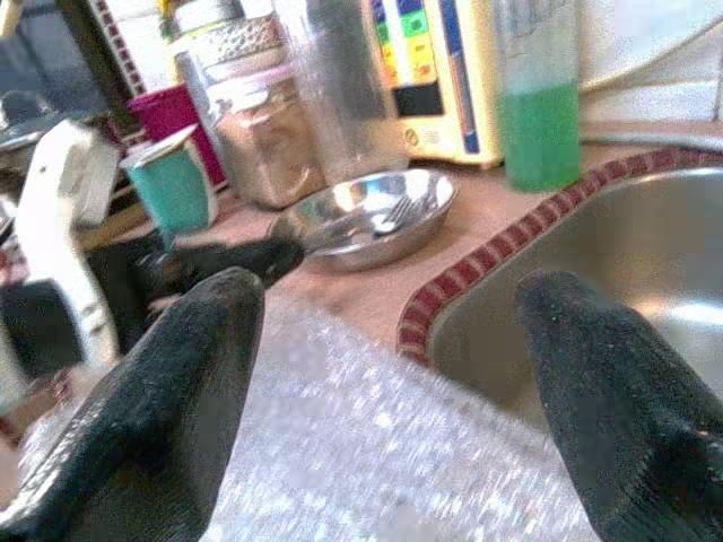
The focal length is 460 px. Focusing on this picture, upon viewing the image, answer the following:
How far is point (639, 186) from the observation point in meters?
0.375

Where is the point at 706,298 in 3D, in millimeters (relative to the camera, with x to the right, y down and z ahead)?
(298, 29, 390)

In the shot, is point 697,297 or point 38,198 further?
point 697,297

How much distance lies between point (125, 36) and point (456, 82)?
0.656 meters

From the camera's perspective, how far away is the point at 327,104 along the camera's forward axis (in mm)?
449

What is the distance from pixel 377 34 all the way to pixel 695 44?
27.9 centimetres

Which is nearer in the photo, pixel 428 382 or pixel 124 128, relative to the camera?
pixel 428 382

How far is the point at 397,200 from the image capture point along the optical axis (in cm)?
40.9

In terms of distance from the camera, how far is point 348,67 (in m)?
0.431

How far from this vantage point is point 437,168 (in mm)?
476

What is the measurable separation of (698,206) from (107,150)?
0.423 metres

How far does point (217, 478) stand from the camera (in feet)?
0.241

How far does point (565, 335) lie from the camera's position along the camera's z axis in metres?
0.078

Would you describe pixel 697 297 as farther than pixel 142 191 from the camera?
No

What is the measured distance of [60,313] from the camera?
0.196 metres

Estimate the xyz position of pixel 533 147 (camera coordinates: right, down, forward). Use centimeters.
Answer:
(13.6, -9.4, 35.8)

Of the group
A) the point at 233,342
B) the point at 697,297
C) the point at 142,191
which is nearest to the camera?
the point at 233,342

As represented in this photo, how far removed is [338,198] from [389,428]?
291 mm

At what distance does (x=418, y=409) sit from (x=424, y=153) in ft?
1.108

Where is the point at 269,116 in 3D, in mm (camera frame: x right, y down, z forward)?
(-93, -150, 456)

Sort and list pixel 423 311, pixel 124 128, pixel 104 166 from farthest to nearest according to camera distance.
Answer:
pixel 124 128 > pixel 423 311 > pixel 104 166

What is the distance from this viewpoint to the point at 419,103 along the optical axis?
1.425 ft

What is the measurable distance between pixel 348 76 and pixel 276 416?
13.48 inches
